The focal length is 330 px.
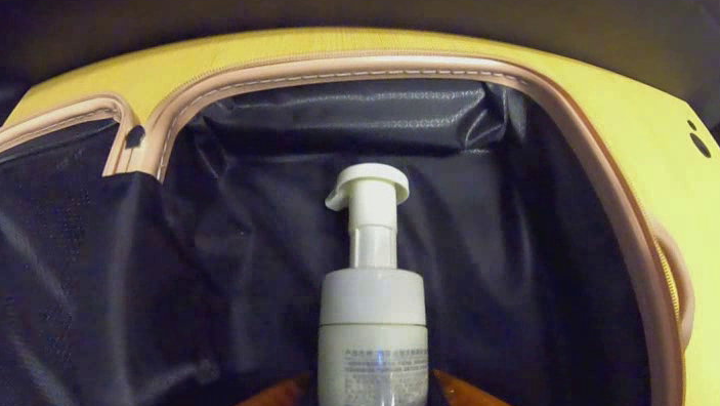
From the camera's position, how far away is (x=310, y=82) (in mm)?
171

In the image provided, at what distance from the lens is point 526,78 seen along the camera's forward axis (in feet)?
0.556

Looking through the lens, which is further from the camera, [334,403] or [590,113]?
[590,113]

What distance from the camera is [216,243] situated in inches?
6.65

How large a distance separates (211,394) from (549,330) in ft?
0.601

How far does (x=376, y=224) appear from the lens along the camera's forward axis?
14.0 cm

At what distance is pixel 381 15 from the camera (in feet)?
0.935

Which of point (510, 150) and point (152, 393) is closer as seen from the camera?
point (152, 393)

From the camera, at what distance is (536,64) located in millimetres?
321

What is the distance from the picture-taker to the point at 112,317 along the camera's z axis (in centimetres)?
8.8

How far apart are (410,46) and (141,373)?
353mm

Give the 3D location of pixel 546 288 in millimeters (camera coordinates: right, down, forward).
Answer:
(111, 56, 169)

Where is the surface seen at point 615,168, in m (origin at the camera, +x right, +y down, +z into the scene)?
(0.125, -0.023, 0.128)

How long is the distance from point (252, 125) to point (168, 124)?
4.9cm

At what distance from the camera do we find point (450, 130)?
0.193 m

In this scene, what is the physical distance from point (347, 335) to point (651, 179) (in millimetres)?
387

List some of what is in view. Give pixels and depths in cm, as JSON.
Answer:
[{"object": "white pump bottle", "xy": [373, 335], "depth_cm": 10.9}, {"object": "open suitcase", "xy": [621, 191], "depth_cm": 12.2}]

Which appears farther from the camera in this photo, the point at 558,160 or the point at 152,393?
the point at 558,160
